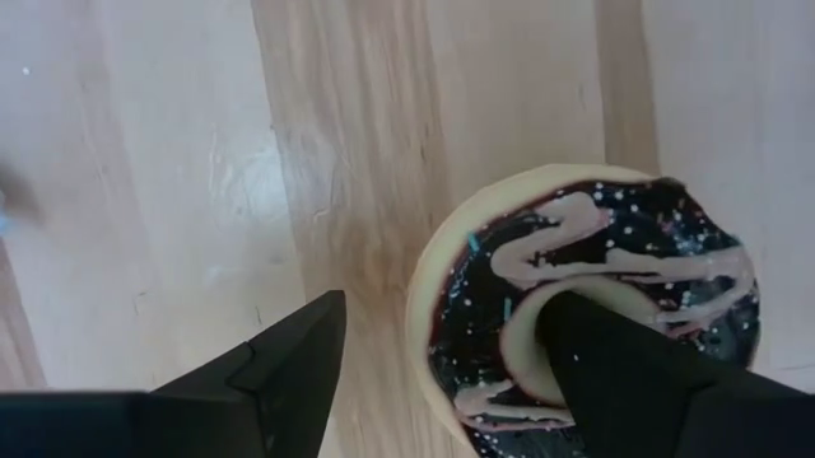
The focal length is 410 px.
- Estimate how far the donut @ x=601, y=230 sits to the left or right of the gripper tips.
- Right: 3.0 centimetres
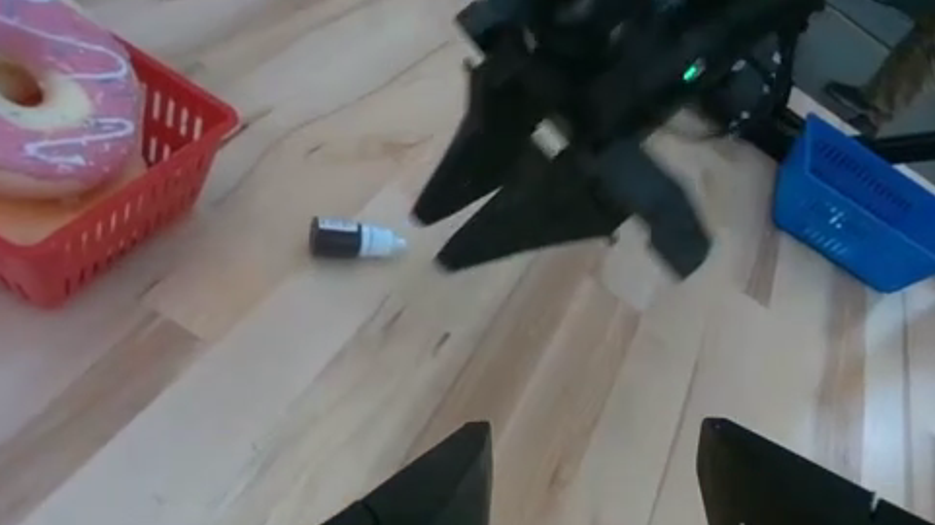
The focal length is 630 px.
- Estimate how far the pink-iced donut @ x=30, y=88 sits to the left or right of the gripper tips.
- Left: 20.5 centimetres
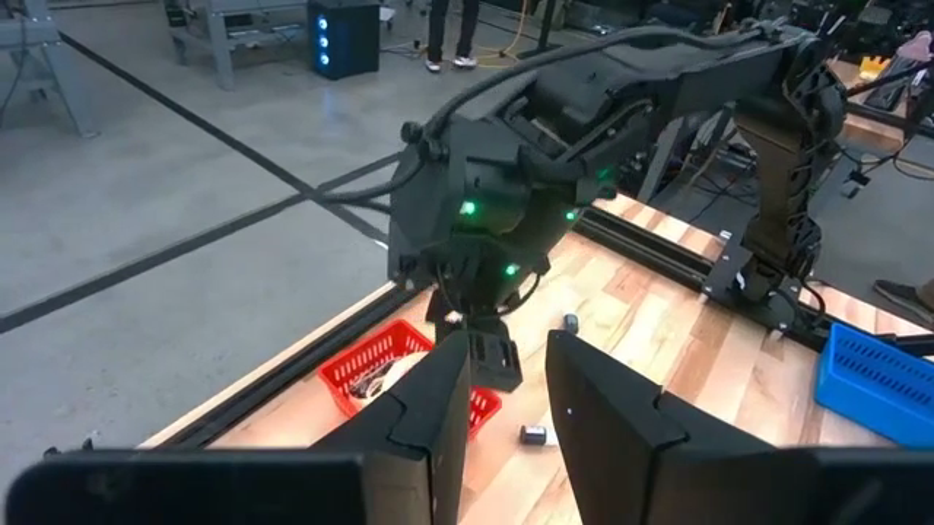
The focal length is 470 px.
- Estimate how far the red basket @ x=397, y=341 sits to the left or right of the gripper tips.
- Left: 9.1 centimetres
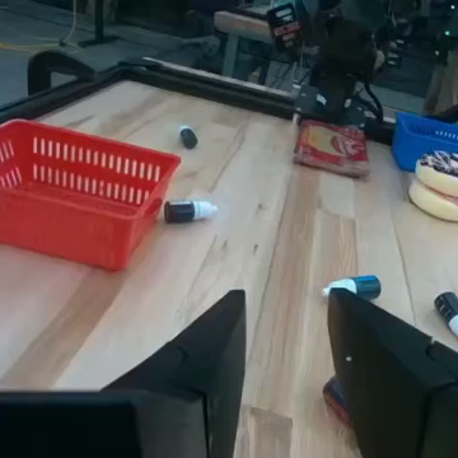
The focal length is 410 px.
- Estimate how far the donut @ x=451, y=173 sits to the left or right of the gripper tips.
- Right: 21.5 centimetres
